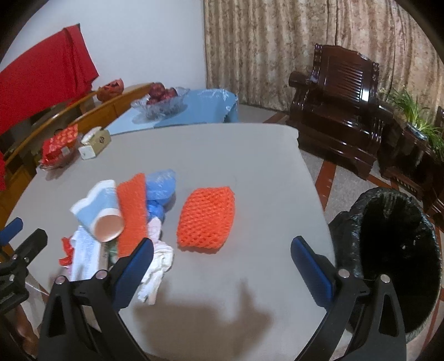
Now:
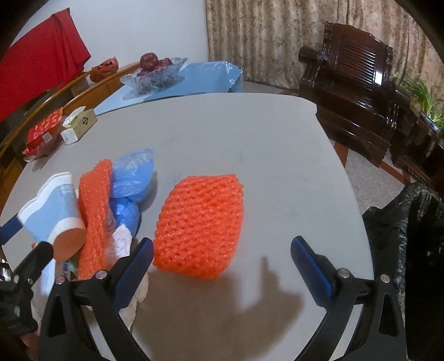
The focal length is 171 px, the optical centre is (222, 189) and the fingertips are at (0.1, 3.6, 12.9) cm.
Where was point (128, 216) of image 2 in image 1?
[158, 213]
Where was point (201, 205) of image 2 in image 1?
[208, 204]
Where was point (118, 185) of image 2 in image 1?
[150, 192]
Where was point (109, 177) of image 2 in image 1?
[146, 186]
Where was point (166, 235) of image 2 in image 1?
[187, 222]
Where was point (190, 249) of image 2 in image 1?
[202, 229]
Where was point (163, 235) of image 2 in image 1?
[185, 222]
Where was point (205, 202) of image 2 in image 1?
[210, 202]
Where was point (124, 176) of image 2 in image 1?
[154, 186]
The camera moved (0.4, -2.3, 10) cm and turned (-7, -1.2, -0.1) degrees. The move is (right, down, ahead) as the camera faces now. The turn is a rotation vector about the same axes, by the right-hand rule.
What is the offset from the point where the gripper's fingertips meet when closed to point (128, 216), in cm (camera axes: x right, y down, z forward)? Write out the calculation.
Same point in image 1: (158, 213)
Lens distortion: too large to triangulate
Depth by eye ≈ 16.7 cm
Right of the camera ≈ -10.3 cm
Down from the camera ≈ 3.0 cm
Offset = (right, down, depth) − fingertips = (-10.3, 3.0, 16.7) − (0.1, 3.6, 12.9) = (-10.4, -0.6, 3.8) cm
Between the fingers? no
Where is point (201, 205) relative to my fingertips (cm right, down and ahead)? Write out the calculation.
Same point in image 1: (208, 204)
Lens distortion: small
Corrected for the turn = (208, 204) rotated by (7, 1.2, 0.1) degrees = (212, 183)
Parallax in y = 183 − 205 = -22 px
Pixels from centre = 183 − 189 = -6 px
Depth = (focal length × move down − pixels from centre × move ahead) / parallax = (171 × (-2.3) − (-6) × 10) / (-22) = (-393.3 − (-60)) / (-22) = -333.3 / (-22) = 15.2 cm
Right of the camera = (x − centre x) × depth / focal length = (201 − 222) × 15.2 / 171 = -1.9 cm
Down from the camera = (y − centre y) × depth / focal length = (205 − 189) × 15.2 / 171 = 1.4 cm
Offset = (right, down, depth) − fingertips = (-1.9, 1.4, 15.2) − (0.1, 3.6, 12.9) = (-2.0, -2.2, 2.3) cm
Between the fingers? no
